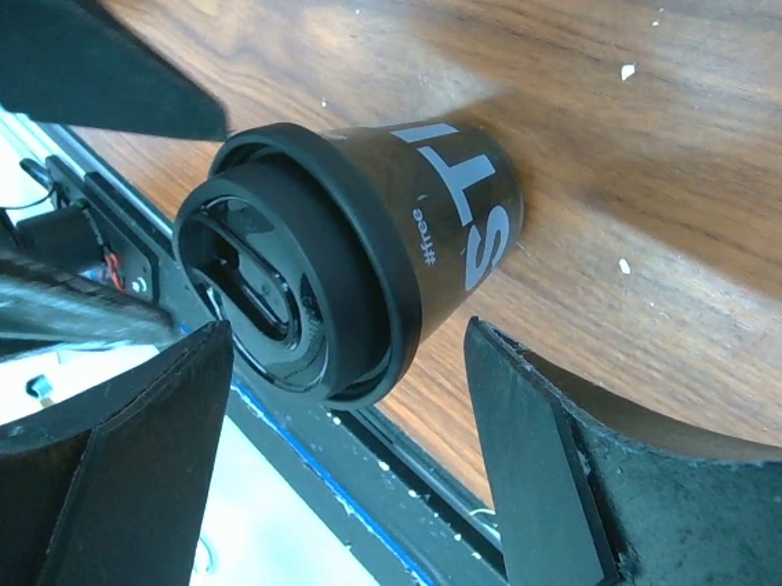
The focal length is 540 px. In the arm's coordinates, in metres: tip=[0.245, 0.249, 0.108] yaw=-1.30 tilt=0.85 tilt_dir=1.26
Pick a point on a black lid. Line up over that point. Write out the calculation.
Black lid: at (277, 262)
Spot straight below the gripper: (346, 328)
Gap right in the image: about -0.016 m
Gap up in the image: about 0.019 m
Image right, in the arm's axes = (cos(yaw), sin(yaw)) = (cos(-1.30), sin(-1.30)) = (0.267, -0.964)
Image up, in the arm's axes = (-sin(yaw), cos(yaw)) = (0.964, 0.267)
Move = gap right * image right + gap up * image up = -0.016 * (0.267, -0.964) + 0.019 * (0.964, 0.267) = (0.014, 0.020) m
Target = tip + move = (0.245, 0.249) + (0.014, 0.020) = (0.259, 0.269) m
Distance to move = sqrt(0.014^2 + 0.020^2) = 0.024 m
Lined up to begin with (within 0.02 m)? 0.024 >= 0.02, so no
